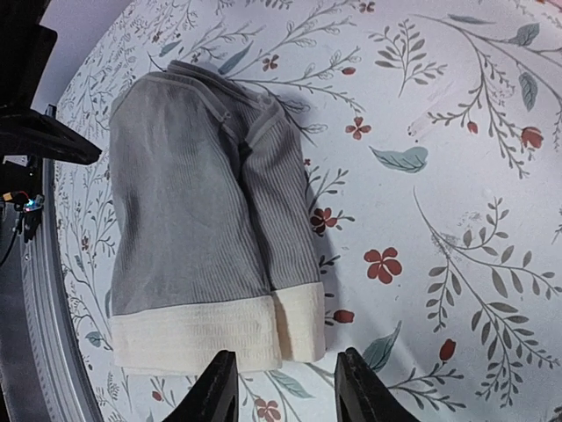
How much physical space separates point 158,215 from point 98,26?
0.498 meters

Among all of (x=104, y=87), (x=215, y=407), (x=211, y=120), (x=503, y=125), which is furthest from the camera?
(x=104, y=87)

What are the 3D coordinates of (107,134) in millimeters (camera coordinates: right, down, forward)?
(-188, -79, 278)

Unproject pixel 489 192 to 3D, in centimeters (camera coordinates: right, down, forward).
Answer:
(9.0, -0.7, 10.8)

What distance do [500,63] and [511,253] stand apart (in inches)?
3.79

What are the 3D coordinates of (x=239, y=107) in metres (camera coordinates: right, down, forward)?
(-0.028, -0.065, 0.184)

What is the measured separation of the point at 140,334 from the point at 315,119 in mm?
162

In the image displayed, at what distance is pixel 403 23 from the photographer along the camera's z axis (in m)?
0.144

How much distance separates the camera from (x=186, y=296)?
0.485 ft

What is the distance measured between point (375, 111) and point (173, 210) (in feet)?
0.440

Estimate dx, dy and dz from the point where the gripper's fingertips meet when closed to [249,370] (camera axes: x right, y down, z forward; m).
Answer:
(-0.017, 0.023, 0.031)

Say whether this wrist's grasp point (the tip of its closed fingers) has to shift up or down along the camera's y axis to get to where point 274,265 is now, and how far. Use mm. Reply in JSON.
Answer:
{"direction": "up", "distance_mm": 25}

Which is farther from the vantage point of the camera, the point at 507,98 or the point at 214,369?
the point at 507,98

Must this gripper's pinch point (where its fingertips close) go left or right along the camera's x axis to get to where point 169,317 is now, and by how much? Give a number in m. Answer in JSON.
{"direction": "left", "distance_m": 0.063}

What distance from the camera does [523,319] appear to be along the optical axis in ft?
0.293

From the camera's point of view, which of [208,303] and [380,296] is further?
[208,303]

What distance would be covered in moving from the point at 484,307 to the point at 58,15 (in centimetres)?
67.9

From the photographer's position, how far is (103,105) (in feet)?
1.003

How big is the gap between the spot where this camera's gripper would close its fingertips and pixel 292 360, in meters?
0.037

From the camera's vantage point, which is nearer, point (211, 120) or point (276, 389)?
point (276, 389)

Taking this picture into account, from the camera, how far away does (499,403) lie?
0.277 feet

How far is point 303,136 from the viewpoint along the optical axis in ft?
0.521

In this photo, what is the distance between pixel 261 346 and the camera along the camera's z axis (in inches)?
5.04

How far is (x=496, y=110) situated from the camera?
0.112 metres

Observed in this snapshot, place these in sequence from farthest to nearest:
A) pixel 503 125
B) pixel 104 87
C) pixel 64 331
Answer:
pixel 104 87, pixel 64 331, pixel 503 125

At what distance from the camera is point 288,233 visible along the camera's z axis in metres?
0.144

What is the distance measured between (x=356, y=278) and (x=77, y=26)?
623mm
